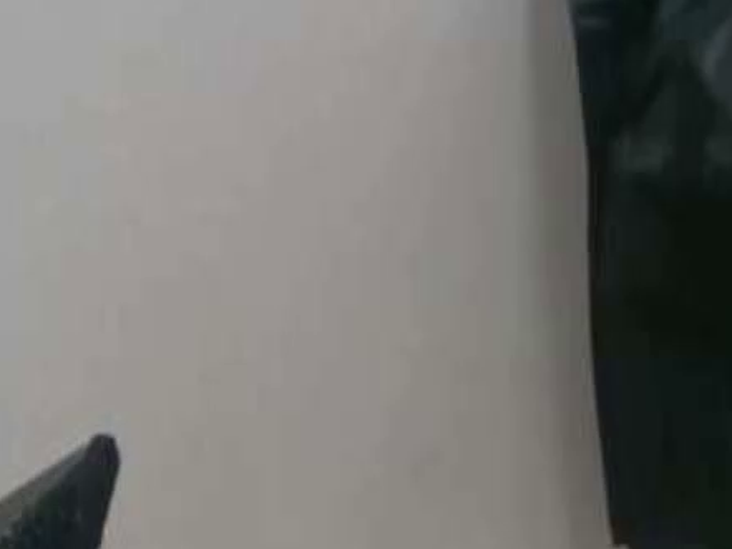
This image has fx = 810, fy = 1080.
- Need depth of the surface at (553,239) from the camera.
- Around 440 mm
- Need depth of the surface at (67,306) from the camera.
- Around 445 mm
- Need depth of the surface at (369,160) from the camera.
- Around 437 mm
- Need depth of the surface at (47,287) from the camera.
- Around 444 mm
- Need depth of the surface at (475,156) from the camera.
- Around 436 mm
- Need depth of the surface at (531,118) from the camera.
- Around 434 mm
